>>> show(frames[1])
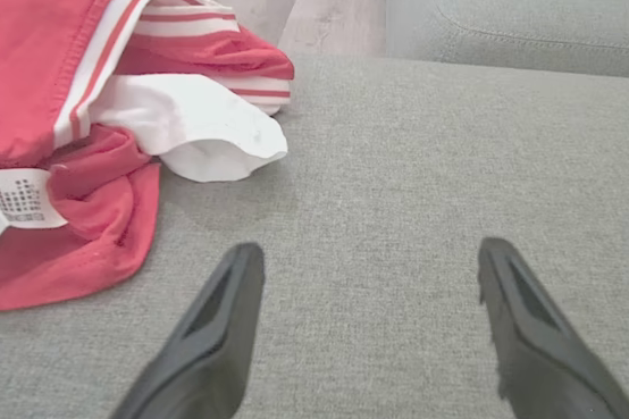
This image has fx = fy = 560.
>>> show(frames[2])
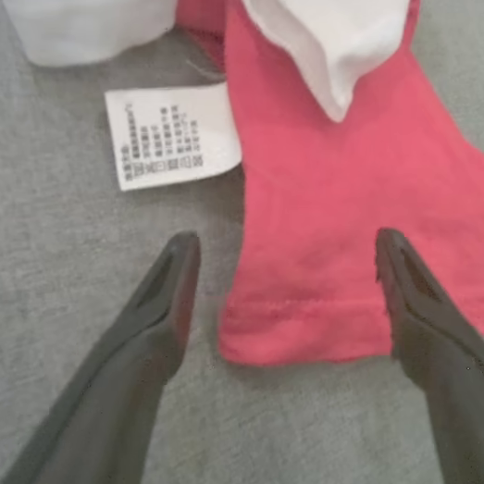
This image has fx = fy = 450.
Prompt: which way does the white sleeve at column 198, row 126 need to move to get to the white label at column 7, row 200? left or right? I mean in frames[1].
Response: left

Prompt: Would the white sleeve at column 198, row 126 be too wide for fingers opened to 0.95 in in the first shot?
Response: yes

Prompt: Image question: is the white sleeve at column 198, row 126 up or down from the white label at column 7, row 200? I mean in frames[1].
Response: up

